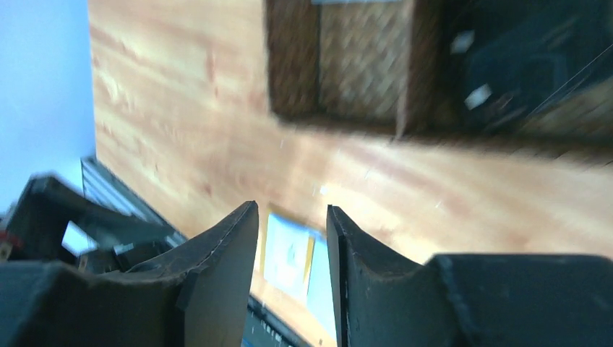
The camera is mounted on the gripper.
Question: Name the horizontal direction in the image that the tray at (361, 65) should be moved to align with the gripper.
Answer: left

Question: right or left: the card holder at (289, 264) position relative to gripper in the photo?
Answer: left

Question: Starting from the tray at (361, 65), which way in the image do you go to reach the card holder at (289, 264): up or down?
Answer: down

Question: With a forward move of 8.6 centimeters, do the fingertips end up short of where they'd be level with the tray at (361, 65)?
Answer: yep

